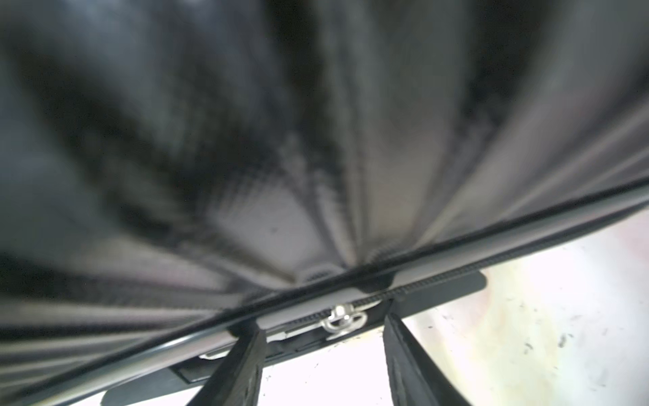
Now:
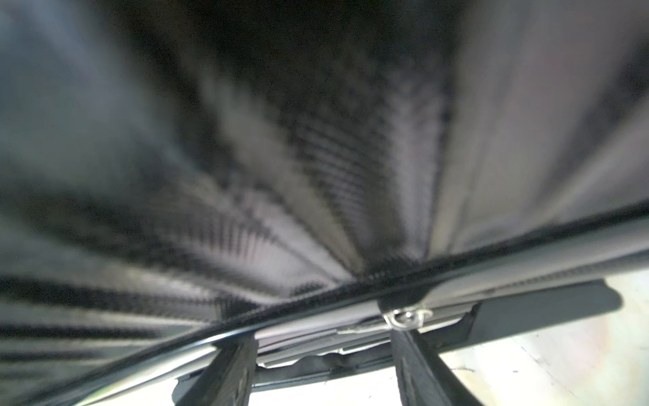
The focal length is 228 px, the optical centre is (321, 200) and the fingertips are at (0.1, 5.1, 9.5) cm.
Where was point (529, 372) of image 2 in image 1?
[440, 325]
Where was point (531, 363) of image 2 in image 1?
[441, 319]
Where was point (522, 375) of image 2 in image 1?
[434, 329]
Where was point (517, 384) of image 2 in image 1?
[431, 335]
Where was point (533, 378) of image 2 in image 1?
[442, 329]
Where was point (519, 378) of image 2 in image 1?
[432, 331]
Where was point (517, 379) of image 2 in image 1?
[431, 331]
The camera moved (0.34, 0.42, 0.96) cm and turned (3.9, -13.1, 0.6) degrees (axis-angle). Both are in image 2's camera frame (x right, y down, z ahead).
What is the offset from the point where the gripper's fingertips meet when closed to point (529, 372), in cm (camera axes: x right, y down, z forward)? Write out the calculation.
In image 1: (440, 325)
Lens distortion: small
With the camera's turn undone = (440, 325) rotated by (-3.9, 13.1, -0.6) degrees = (527, 369)
Parallax in y = 369 − 372 = -3 px, too small to triangulate
Estimated depth ≈ 13.3 cm
Right of the camera ≈ 12.2 cm
Down from the camera ≈ 9.4 cm
Offset = (right, down, depth) − fingertips = (12.2, 9.4, 13.3) − (0.1, 5.1, 9.5) = (12.1, 4.3, 3.8) cm
Would closing now pinch that exact spot? no
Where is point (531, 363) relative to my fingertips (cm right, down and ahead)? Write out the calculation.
In image 1: (441, 319)
Lens distortion: small
With the camera's turn undone = (441, 319) rotated by (-3.9, 13.1, -0.6) degrees = (528, 361)
Parallax in x = 528 − 531 = -3 px, too small to triangulate
Estimated depth ≈ 13.5 cm
Right of the camera ≈ 12.5 cm
Down from the camera ≈ 9.0 cm
Offset = (right, down, depth) − fingertips = (12.5, 9.0, 13.5) − (0.1, 5.1, 9.5) = (12.4, 3.9, 4.0) cm
Would closing now pinch that exact spot? no
